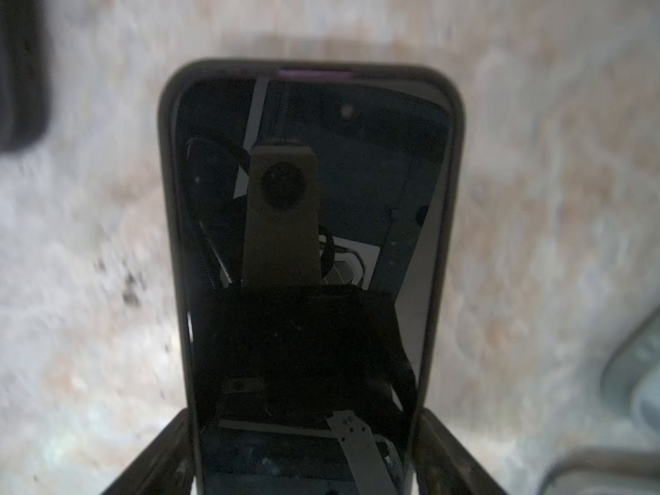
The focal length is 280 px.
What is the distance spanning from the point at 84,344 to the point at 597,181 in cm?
17.0

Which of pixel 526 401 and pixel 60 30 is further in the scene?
pixel 526 401

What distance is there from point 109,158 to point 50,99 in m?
0.021

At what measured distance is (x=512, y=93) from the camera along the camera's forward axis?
85mm

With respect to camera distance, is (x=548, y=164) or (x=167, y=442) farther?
(x=548, y=164)

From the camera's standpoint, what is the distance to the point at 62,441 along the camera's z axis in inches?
3.62

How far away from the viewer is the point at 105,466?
95mm

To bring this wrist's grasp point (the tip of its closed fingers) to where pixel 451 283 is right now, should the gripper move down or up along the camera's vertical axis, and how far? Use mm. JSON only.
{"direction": "up", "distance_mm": 46}

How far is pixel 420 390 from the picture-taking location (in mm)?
95

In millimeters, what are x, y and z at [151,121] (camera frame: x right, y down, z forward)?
(-52, -34, 77)

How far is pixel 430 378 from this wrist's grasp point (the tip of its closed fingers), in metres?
0.049

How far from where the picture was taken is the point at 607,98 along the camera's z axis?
0.087 metres

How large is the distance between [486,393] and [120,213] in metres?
0.135

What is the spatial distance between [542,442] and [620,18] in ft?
0.404

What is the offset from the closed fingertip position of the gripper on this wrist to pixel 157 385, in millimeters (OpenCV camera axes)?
(-51, -10, 1)

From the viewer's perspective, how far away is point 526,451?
10.7 centimetres

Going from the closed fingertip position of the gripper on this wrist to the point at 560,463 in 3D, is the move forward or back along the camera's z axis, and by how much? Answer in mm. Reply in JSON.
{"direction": "forward", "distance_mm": 19}

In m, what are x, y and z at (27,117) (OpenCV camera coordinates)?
(-0.083, -0.034, 0.069)

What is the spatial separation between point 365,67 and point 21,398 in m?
0.159

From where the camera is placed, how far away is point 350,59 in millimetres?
78

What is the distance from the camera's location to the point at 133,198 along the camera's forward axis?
8.0 cm

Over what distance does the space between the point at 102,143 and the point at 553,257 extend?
0.461ft

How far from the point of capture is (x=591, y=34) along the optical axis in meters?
0.084

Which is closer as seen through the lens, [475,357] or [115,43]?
[115,43]

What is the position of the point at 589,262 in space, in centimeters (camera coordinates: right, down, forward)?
(7.9, 0.5, 9.6)
